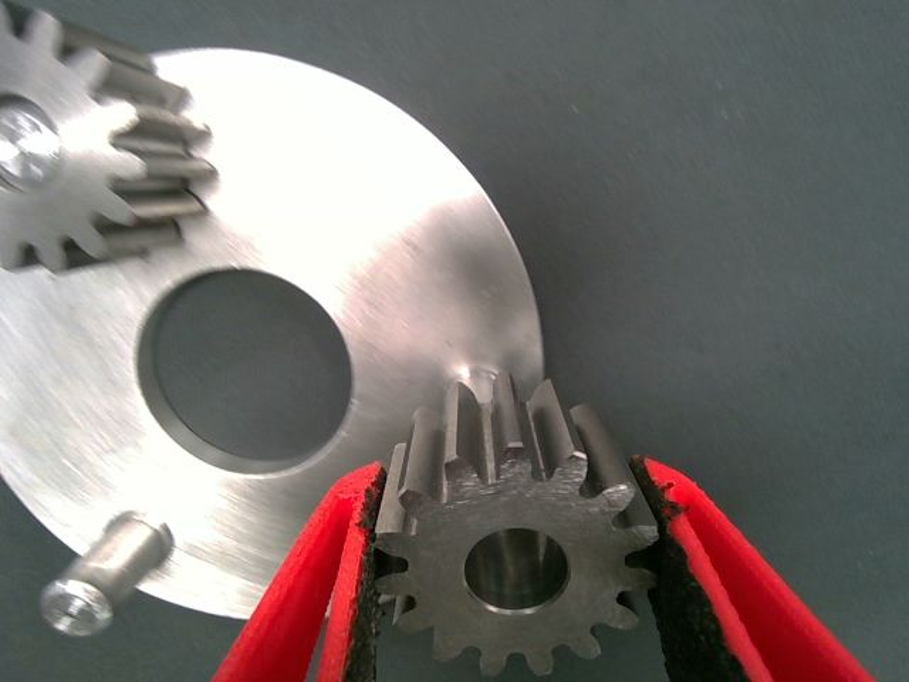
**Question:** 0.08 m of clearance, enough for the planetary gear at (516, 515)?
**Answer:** Yes

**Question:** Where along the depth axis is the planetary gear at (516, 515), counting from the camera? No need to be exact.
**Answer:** 0.08 m, roughly.

